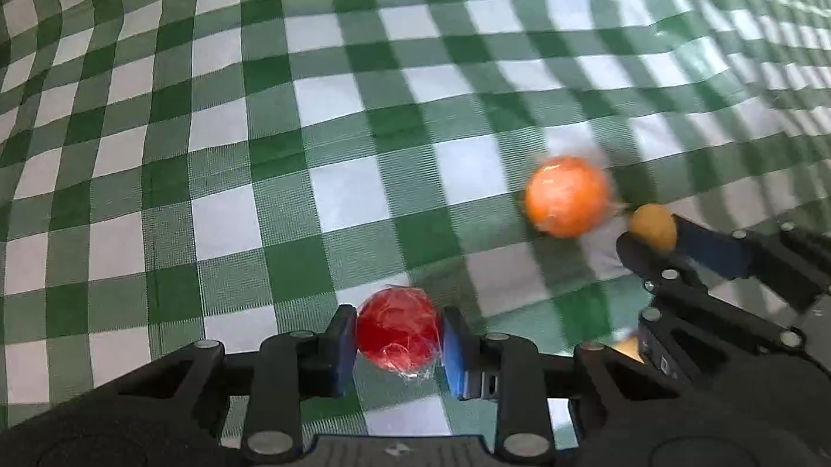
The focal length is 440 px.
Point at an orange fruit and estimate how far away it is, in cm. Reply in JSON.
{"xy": [568, 196], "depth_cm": 18.0}
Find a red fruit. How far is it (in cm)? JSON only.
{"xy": [397, 329], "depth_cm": 13.6}
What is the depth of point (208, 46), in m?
0.235
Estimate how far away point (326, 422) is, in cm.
15.5
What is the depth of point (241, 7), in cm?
24.9
